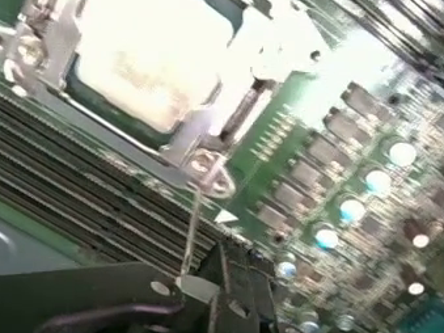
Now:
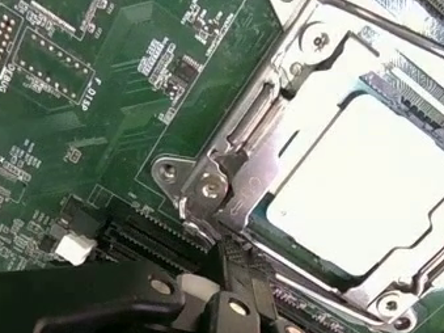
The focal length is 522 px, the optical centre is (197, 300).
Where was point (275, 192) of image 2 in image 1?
[80, 51]
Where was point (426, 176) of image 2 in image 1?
[203, 33]
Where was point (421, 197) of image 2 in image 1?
[203, 54]
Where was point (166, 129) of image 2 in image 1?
out of view
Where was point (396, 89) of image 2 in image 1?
out of view
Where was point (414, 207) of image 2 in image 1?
[200, 64]
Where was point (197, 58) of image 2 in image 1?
out of view
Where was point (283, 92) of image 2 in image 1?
out of view
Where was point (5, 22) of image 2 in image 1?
out of view
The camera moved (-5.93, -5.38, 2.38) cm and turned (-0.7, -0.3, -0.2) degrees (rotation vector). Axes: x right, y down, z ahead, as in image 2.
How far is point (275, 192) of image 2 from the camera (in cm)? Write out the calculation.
Same point in image 1: (80, 51)
Lens distortion: small
Without the rotation = (80, 51) rotated by (0.7, 0.3, 0.2) degrees = (83, 43)
Disparity in x = 83 - 275 = -192 px
Pixels from centre = 83 - 197 = -114 px
Depth = (focal length × move right - pixels from centre × move ahead) / disparity = (522 × (-5.93) - (-114) × 2.38) / (-192) = (-3095.46 - (-271.32)) / (-192) = -2824.14 / (-192) = 14.7 cm
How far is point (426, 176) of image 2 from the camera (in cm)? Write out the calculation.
Same point in image 1: (203, 33)
Lens distortion: small
Without the rotation = (203, 33) rotated by (0.7, 0.3, 0.2) degrees = (207, 25)
Disparity in x = 207 - 426 = -219 px
Pixels from centre = 207 - 197 = 10 px
Depth = (focal length × move right - pixels from centre × move ahead) / disparity = (522 × (-5.93) - 10 × 2.38) / (-219) = (-3095.46 - 23.8) / (-219) = -3119.26 / (-219) = 14.2 cm
